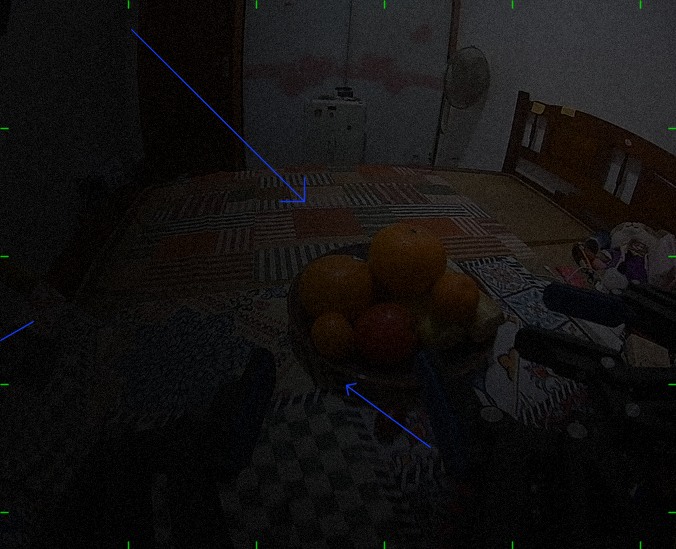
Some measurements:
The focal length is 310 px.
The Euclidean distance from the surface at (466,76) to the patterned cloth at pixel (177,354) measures 76 inches.
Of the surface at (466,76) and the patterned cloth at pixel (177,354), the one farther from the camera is the surface at (466,76).
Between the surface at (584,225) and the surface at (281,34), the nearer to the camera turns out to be the surface at (584,225).
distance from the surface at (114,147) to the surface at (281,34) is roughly 58 inches
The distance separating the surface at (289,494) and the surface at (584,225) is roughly 60 inches.
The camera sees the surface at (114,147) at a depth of 68 inches.
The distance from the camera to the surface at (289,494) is 6 inches.
